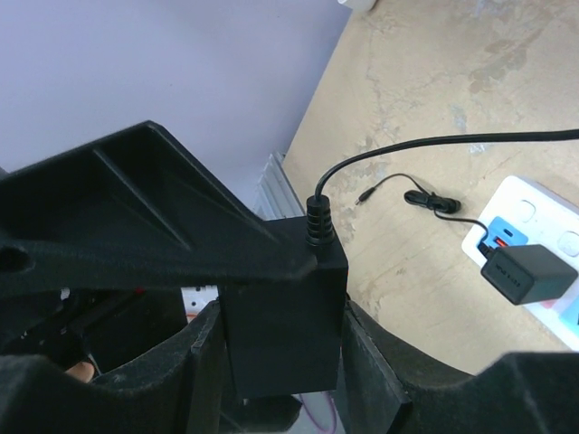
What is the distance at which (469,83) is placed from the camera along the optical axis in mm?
394

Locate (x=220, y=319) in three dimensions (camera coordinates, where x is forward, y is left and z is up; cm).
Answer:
(13.7, 2.4, -3.6)

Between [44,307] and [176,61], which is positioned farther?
[176,61]

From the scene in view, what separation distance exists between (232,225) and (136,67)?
533 millimetres

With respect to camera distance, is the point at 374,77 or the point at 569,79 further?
the point at 374,77

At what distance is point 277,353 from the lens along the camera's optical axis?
0.150 metres

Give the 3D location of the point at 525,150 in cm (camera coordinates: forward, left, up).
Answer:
(33.9, -20.5, 5.8)

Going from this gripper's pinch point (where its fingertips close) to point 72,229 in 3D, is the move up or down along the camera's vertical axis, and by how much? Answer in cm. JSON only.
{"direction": "up", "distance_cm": 2.4}

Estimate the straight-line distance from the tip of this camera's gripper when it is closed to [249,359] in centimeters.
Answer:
3.0

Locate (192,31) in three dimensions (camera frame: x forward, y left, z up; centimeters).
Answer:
(56.5, 14.0, 26.7)

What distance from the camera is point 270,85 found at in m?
0.663

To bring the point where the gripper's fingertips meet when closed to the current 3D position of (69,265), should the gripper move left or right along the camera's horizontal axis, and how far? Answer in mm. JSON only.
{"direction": "left", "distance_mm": 57}

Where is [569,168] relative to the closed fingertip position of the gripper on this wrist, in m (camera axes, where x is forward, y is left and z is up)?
(0.159, -0.223, 0.066)

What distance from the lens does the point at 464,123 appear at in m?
0.396

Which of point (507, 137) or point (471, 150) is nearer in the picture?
point (507, 137)

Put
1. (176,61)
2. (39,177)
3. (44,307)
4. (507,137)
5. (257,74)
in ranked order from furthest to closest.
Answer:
(257,74)
(176,61)
(507,137)
(44,307)
(39,177)

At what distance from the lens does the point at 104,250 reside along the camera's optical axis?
0.110 metres

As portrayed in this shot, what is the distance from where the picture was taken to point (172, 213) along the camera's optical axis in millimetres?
130

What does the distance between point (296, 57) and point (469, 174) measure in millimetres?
378

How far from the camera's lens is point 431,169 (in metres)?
0.426

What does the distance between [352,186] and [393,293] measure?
16.1 cm

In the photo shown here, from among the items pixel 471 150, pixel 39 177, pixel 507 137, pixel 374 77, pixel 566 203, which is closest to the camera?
pixel 39 177

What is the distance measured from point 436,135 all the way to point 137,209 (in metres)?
0.375

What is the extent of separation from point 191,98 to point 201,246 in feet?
1.841

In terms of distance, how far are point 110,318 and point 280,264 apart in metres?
0.088

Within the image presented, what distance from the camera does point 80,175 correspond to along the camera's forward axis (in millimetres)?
125

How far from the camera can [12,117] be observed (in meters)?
0.558
